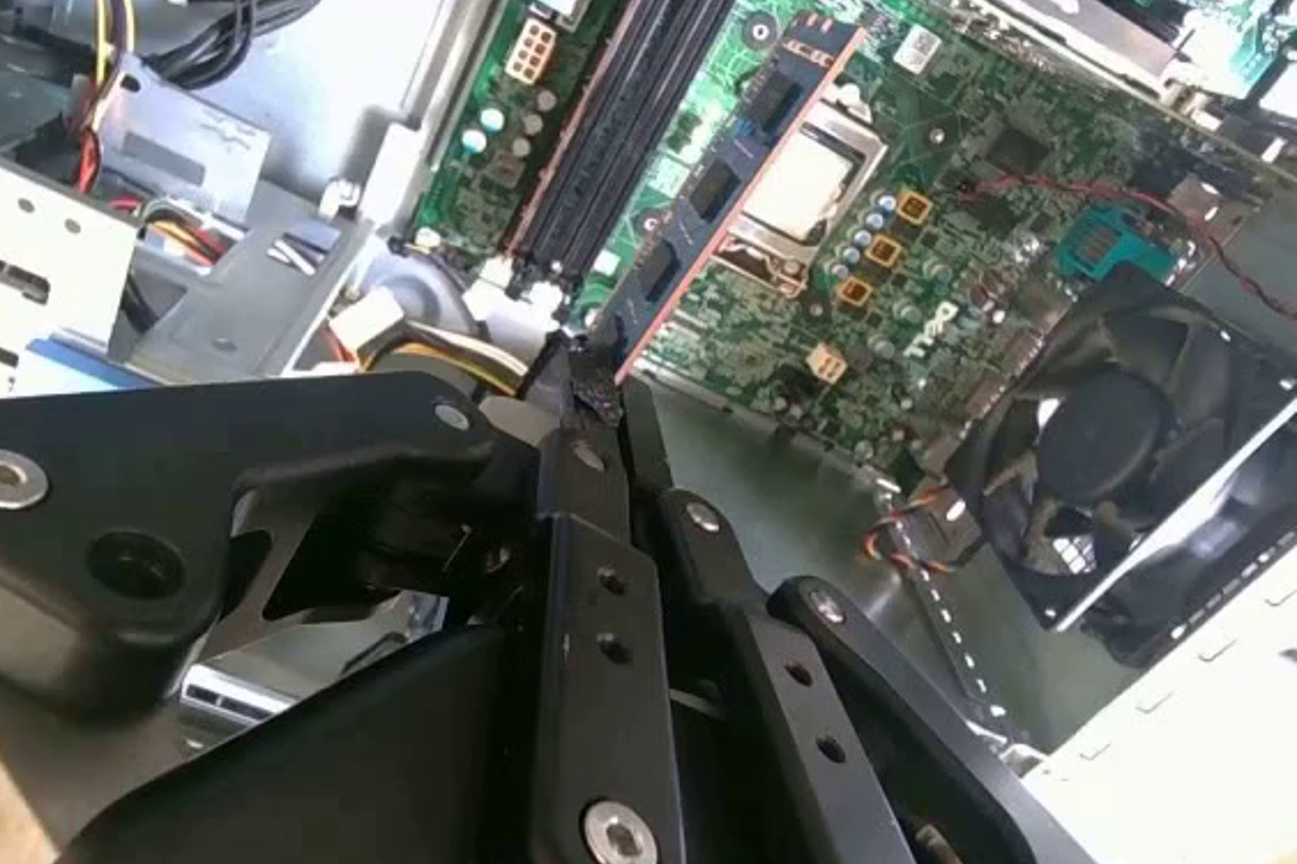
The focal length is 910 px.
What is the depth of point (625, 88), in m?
0.314
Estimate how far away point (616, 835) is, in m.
0.064
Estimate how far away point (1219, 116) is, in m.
0.260
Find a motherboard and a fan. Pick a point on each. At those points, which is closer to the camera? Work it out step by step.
Motherboard: pixel (998, 150), depth ≈ 32.7 cm
Fan: pixel (1141, 397), depth ≈ 26.9 cm
Compare the depths: 26.9 < 32.7
Closer: fan
